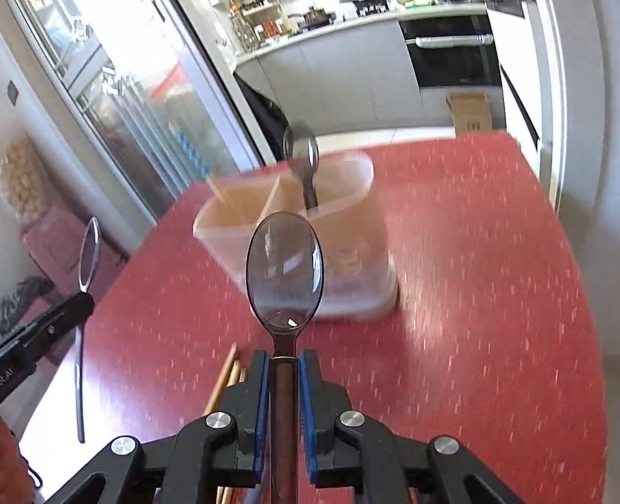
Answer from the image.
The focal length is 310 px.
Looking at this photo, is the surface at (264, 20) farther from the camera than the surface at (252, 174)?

Yes.

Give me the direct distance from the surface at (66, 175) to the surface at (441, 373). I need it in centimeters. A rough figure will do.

156 cm.

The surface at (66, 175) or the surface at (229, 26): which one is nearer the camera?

The surface at (66, 175).

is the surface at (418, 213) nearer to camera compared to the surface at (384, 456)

No.

